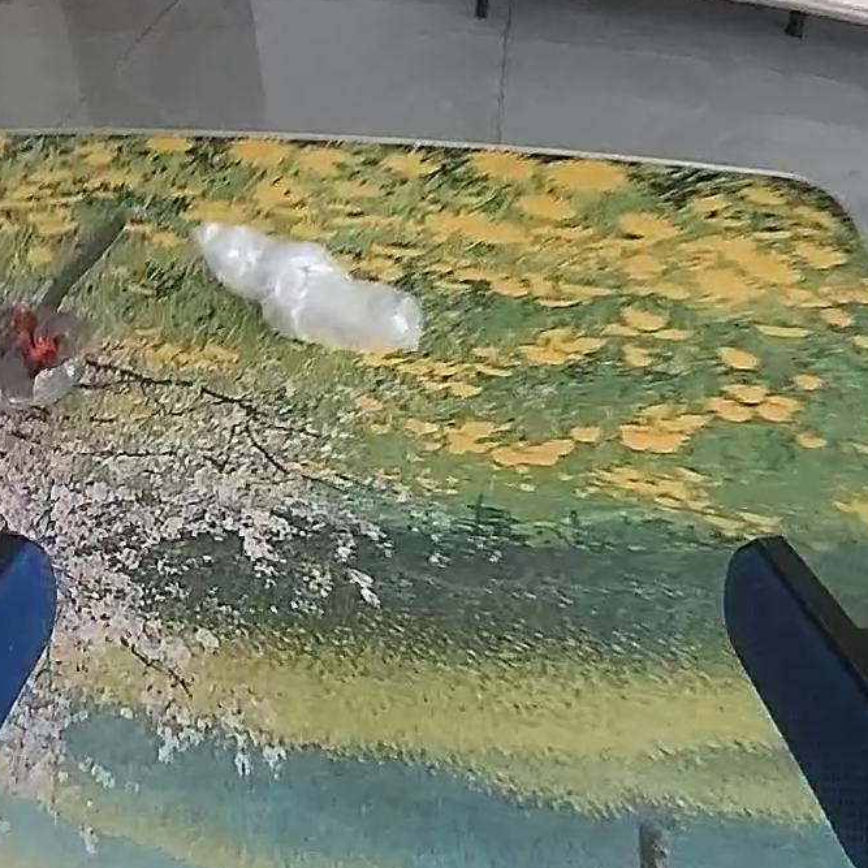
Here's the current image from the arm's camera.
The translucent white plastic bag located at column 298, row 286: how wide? Around 3.7 cm
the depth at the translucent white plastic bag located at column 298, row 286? Around 30.4 cm
